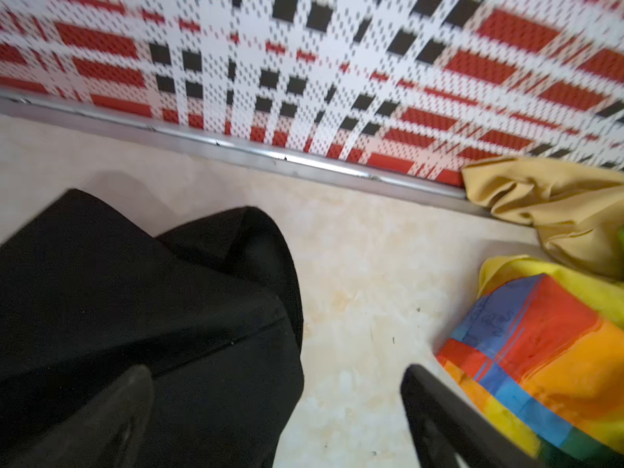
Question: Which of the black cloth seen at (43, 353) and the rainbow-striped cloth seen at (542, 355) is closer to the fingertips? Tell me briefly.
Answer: Should be the black cloth.

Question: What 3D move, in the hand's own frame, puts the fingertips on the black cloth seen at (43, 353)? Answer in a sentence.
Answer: The gripper should go 13.2 cm left, 3.8 cm down and 4.5 cm forward.

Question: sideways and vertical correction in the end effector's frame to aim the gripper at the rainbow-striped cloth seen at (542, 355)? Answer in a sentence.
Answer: You'd move 27.3 cm right and 13.6 cm down.

